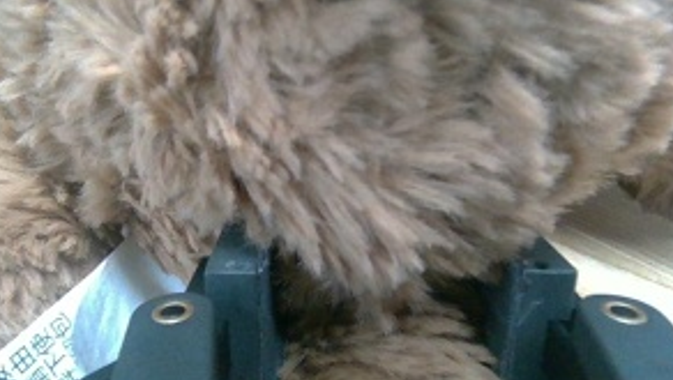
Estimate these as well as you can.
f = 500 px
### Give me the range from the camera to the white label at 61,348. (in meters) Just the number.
0.095

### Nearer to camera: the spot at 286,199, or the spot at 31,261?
spot at 286,199

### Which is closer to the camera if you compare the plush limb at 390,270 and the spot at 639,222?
plush limb at 390,270

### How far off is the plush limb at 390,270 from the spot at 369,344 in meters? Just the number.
0.017

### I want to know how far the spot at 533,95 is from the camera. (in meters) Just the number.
0.069

